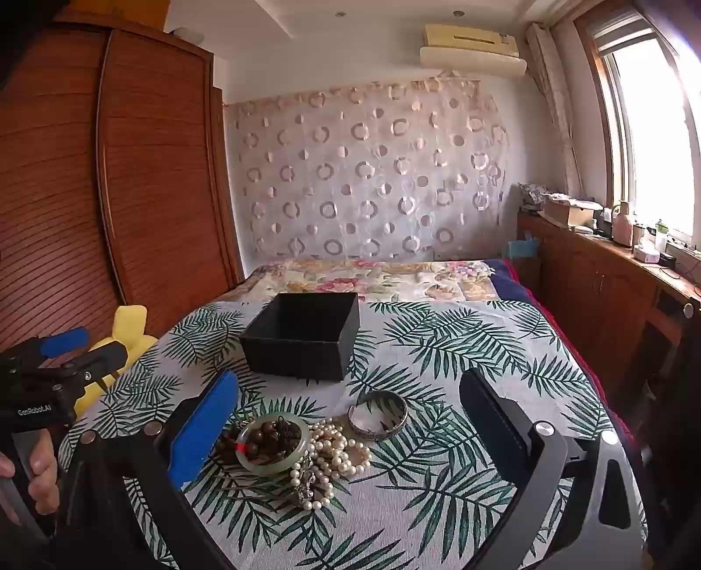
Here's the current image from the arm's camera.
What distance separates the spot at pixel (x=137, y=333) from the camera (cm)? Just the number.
57.1

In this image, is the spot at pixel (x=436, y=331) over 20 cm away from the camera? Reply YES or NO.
YES

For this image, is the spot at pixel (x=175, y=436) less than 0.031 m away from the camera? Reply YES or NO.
NO

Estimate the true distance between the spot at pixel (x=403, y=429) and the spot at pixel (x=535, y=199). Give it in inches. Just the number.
82.9

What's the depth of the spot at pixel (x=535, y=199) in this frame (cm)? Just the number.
159.3

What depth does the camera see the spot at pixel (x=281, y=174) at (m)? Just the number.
2.066

